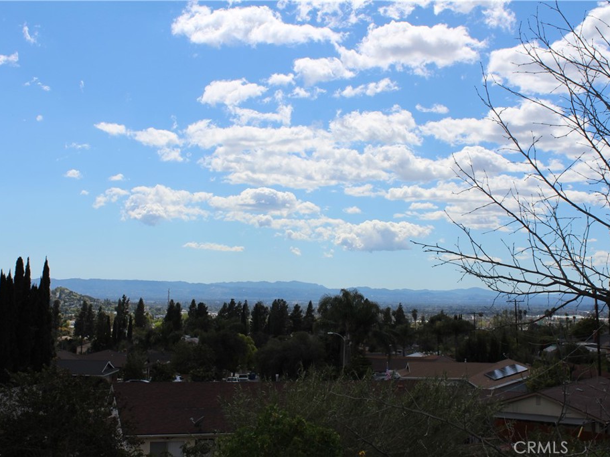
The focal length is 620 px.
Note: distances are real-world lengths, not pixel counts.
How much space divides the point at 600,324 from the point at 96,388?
14.9 metres

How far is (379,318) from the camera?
46.4 meters

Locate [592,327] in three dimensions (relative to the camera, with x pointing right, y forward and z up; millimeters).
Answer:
(1784, 3799, -616)

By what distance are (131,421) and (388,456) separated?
14.6 m

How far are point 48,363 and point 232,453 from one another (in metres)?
38.9

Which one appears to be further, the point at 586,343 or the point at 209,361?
the point at 209,361

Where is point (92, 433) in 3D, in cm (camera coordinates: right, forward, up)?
(-496, 1451, -479)

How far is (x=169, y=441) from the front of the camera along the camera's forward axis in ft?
74.8

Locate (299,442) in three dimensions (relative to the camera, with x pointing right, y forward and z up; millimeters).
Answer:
(-85, 9973, -3459)

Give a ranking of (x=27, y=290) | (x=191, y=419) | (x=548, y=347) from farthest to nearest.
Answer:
(x=27, y=290), (x=191, y=419), (x=548, y=347)

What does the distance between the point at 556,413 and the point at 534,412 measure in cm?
138

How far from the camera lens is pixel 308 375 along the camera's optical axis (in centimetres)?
1663

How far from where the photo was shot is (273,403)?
12.5 metres

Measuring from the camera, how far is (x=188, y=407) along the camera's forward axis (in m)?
24.8

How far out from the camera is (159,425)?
23.2 meters

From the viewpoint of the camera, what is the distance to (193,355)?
5124 cm

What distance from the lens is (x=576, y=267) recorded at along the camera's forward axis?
10.2 feet

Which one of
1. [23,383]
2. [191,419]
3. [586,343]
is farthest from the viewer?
[191,419]

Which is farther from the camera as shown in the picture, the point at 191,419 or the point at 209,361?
the point at 209,361

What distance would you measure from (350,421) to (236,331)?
56.7m

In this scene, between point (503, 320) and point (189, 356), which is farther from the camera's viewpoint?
point (189, 356)

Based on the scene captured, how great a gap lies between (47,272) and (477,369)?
116 ft

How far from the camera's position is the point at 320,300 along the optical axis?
4583 centimetres
